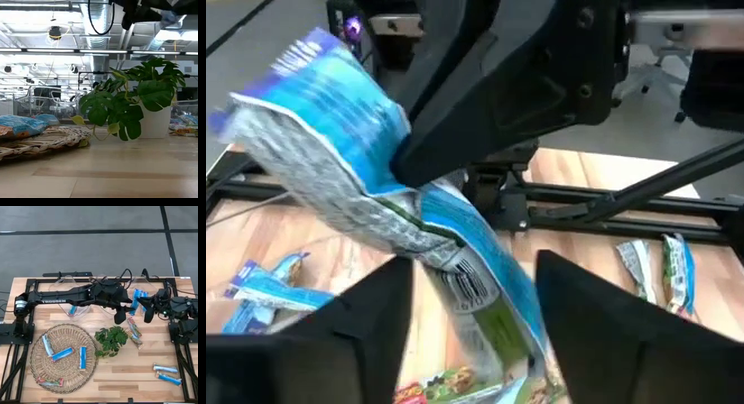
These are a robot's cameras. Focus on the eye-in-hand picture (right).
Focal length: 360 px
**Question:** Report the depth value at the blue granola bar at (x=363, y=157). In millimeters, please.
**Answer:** 90 mm.

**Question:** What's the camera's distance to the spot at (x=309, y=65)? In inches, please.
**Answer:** Around 3.3 in.

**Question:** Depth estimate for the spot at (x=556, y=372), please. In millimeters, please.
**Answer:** It's 368 mm away.

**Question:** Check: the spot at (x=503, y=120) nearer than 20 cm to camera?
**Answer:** yes

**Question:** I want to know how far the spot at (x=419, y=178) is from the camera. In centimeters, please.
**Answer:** That's 10.3 cm.

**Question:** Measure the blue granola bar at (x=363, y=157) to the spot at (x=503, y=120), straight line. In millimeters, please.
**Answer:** 47 mm or so.

